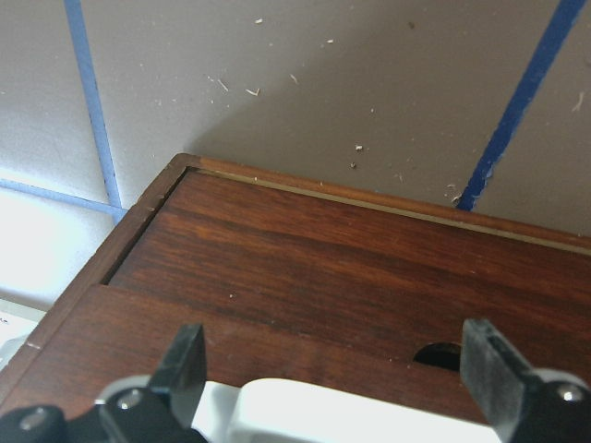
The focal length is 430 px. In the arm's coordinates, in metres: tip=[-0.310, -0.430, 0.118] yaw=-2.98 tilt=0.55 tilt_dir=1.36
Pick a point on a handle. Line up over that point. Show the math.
Handle: at (314, 406)
Spot straight below the gripper: (371, 151)
Offset right in the picture ~ -0.004 m
Offset up in the picture ~ -0.029 m
Picture right, in the arm's axes = (cos(yaw), sin(yaw)) = (cos(-2.98), sin(-2.98)) = (-0.987, -0.161)
Picture up, in the arm's axes = (-sin(yaw), cos(yaw)) = (0.161, -0.987)
Move = offset right * picture right + offset up * picture up = -0.004 * (-0.987, -0.161) + (-0.029) * (0.161, -0.987) = (-0.001, 0.029) m
New position = tip + move = (-0.310, -0.430) + (-0.001, 0.029) = (-0.311, -0.401) m
Distance to move = sqrt((-0.001)**2 + 0.029**2) = 0.029 m
Lined up before the move (within 0.02 m)? 0.029 >= 0.02, so no
